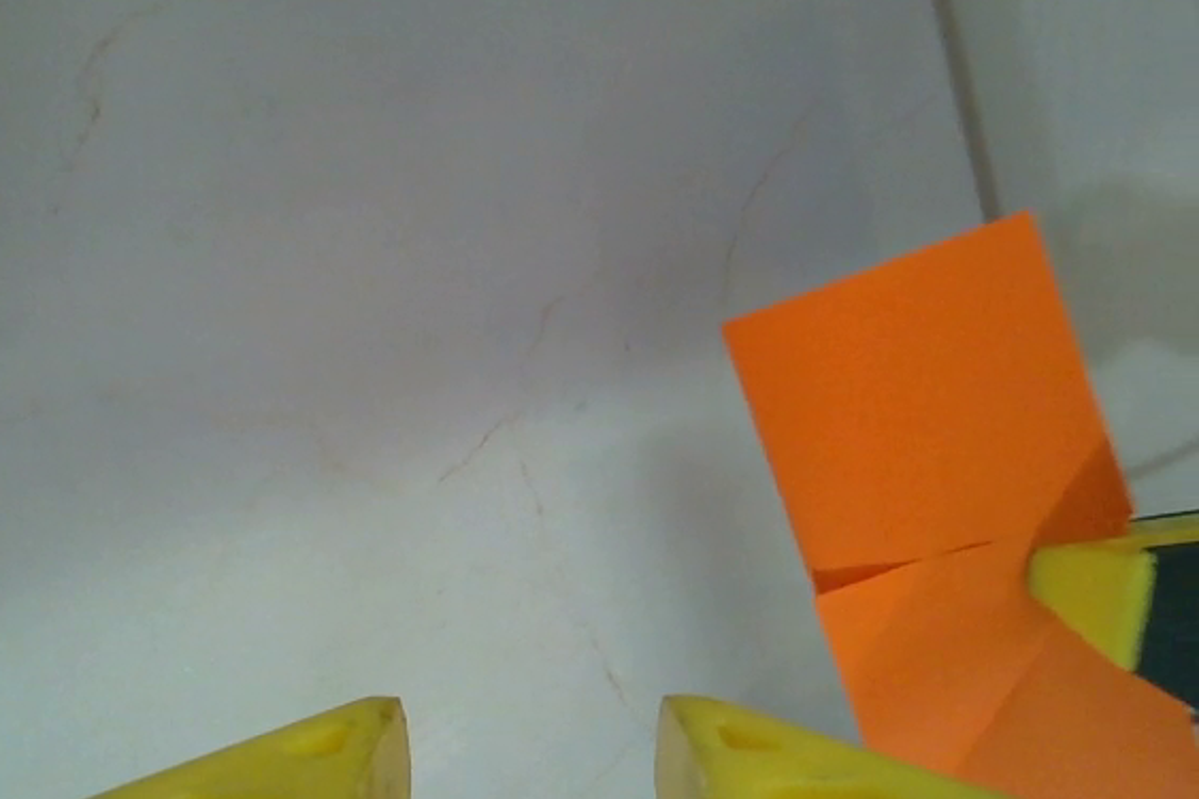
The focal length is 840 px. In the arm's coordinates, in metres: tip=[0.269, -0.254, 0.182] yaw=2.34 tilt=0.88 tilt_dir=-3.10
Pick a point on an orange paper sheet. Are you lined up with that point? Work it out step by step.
Orange paper sheet: pixel (923, 401)
Where the gripper would land if it went straight down: (138, 643)
Gap right in the image ~ 0.203 m
Gap up in the image ~ 0.070 m
Image right, in the arm's axes = (cos(yaw), sin(yaw)) = (cos(2.34), sin(2.34)) = (-0.696, 0.718)
Image up, in the arm's axes = (-sin(yaw), cos(yaw)) = (-0.718, -0.696)
Move = gap right * image right + gap up * image up = 0.203 * (-0.696, 0.718) + 0.070 * (-0.718, -0.696) = (-0.192, 0.097) m
Goal = tip + move = (0.269, -0.254) + (-0.192, 0.097) = (0.077, -0.157) m
Length of the move = sqrt((-0.192)**2 + 0.097**2) = 0.215 m
Lined up (within 0.02 m)? 0.215 >= 0.02, so no
